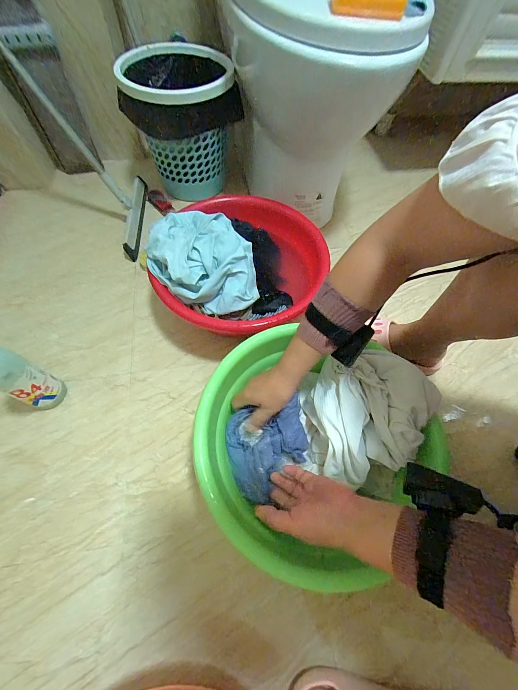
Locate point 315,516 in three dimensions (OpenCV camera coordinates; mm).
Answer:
(66, 201, 330)

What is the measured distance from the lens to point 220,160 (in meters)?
0.748

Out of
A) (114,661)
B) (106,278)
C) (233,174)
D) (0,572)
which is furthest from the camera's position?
(233,174)

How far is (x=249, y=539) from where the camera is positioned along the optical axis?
13.73 inches

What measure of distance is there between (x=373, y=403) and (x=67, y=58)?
1090mm

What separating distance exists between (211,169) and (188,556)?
0.867 m

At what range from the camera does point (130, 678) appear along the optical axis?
374 mm

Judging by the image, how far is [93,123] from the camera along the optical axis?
77.9cm

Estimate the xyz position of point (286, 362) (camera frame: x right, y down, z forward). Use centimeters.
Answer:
(4.2, 2.7, 42.5)

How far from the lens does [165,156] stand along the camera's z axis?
27.95 inches

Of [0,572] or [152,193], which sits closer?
[0,572]

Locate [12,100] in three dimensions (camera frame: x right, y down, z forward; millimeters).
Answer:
(-613, -609, 700)

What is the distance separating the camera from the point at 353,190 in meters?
0.884

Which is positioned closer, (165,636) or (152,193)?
(165,636)

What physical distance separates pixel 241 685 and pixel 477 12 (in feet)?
4.004

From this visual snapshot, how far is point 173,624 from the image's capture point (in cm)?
40.3

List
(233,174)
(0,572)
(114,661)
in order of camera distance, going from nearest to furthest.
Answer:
1. (114,661)
2. (0,572)
3. (233,174)

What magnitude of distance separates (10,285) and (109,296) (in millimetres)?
225

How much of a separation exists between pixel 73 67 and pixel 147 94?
368mm

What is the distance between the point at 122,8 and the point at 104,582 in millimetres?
1317

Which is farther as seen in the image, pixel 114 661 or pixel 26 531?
pixel 26 531

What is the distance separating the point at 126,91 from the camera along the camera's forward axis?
60.2cm

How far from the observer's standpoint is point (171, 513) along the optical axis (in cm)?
46.5
